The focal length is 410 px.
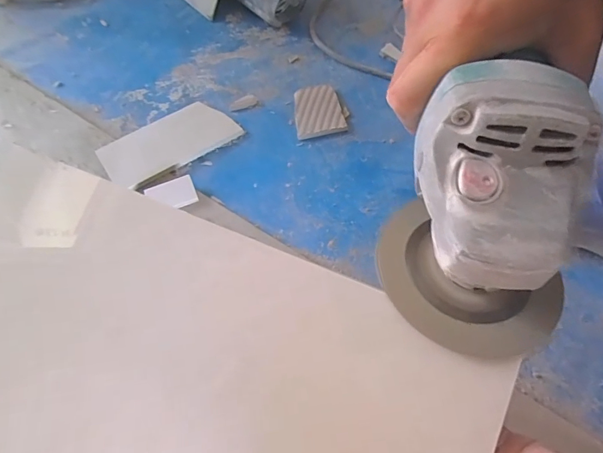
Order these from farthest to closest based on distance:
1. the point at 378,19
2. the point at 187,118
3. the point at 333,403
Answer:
the point at 378,19 → the point at 187,118 → the point at 333,403

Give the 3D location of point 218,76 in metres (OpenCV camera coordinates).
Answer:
(-0.109, -0.199, 0.541)

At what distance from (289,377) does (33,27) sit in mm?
634

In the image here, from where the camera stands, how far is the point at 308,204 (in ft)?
1.530

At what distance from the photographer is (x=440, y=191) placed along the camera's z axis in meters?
0.183

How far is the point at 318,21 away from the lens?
579 millimetres

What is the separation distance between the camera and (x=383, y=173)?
1.577 feet

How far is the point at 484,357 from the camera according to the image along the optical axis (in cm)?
19.6

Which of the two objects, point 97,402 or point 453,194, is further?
point 97,402

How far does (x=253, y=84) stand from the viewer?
1.758 feet

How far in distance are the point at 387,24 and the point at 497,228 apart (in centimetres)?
49.8

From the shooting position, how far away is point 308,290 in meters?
0.220

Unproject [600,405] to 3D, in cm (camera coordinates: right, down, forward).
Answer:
(27.6, 16.5, 37.7)

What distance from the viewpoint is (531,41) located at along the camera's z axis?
0.194 m

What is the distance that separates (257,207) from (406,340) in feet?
0.955

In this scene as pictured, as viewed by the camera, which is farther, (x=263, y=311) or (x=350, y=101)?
(x=350, y=101)

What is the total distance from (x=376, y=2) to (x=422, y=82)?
476 mm

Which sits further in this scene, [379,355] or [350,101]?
[350,101]

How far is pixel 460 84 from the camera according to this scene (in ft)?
0.595

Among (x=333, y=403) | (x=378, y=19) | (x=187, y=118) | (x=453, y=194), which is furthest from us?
(x=378, y=19)

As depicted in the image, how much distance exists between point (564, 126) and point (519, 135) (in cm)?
1.6

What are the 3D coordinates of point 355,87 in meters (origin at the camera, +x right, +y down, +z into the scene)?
(0.071, -0.183, 0.535)

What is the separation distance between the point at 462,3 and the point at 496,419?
19.2cm
